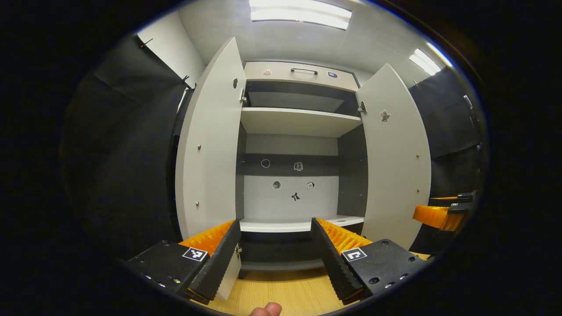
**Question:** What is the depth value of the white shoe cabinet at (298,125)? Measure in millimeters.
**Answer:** About 568 mm.

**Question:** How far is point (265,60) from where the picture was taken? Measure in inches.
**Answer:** About 18.3 in.

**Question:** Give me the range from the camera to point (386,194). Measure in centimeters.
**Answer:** About 33.5 cm.

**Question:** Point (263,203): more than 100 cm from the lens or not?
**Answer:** No.

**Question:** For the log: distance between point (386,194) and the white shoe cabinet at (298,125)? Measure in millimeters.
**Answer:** About 450 mm.

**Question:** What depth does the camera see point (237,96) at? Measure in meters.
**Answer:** About 0.370 m.

